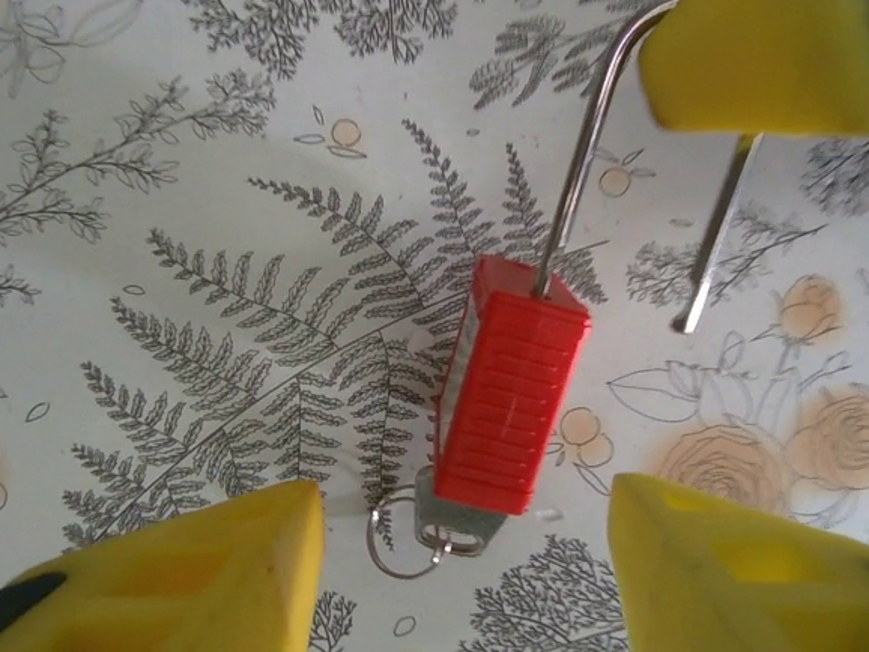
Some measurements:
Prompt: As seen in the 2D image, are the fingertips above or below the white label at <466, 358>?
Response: below

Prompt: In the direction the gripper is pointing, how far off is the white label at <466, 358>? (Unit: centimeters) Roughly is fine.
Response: approx. 3 cm

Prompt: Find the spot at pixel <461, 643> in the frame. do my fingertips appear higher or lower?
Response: higher

